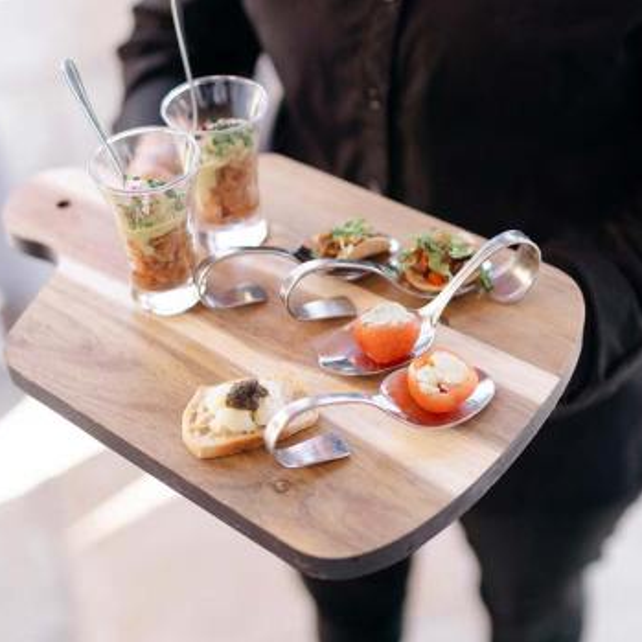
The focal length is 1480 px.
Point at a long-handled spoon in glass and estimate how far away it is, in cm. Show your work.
Pixel: (91, 113)
Endpoints: (63, 61), (124, 186)
Apparent span = √((124 − 63)² + (186 − 61)²) = 139 px
Actual span ≈ 6.8 cm
Distance from the camera = focal length × actual span / apparent span = 1480 × 6.8 / 139 = 72.4 cm
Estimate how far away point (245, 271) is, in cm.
78.5
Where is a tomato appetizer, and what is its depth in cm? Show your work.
Pixel: (440, 381)
Endpoints: (407, 379), (477, 381)
Apparent span = √((477 − 407)² + (381 − 379)²) = 70 px
Actual span ≈ 3.2 cm
Distance from the camera = focal length × actual span / apparent span = 1480 × 3.2 / 70 = 67.7 cm
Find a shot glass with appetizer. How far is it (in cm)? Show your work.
Pixel: (153, 212)
Endpoints: (142, 127), (168, 315)
Apparent span = √((168 − 142)² + (315 − 127)²) = 190 px
Actual span ≈ 9.6 cm
Distance from the camera = focal length × actual span / apparent span = 1480 × 9.6 / 190 = 74.8 cm
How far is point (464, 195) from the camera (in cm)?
84.6
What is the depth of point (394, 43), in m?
0.818
